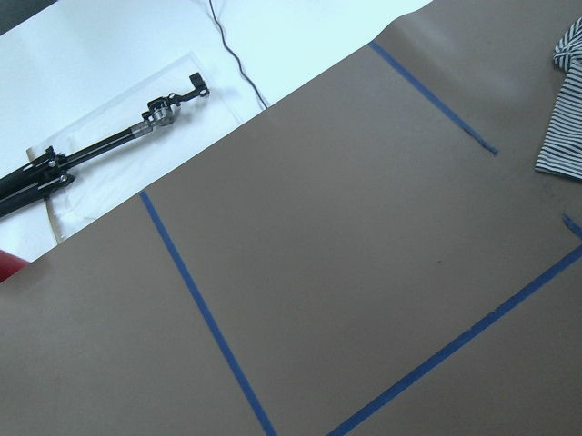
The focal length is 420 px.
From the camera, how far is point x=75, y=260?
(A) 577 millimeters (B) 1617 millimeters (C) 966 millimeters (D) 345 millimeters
A

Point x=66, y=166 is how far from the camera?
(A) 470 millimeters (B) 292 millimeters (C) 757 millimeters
C

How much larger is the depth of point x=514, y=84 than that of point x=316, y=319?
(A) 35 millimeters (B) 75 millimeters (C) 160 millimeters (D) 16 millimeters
B

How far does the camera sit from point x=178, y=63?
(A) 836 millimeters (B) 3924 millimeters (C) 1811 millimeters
A

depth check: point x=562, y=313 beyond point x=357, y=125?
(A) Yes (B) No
B

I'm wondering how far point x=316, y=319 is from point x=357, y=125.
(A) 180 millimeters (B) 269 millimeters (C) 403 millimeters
B

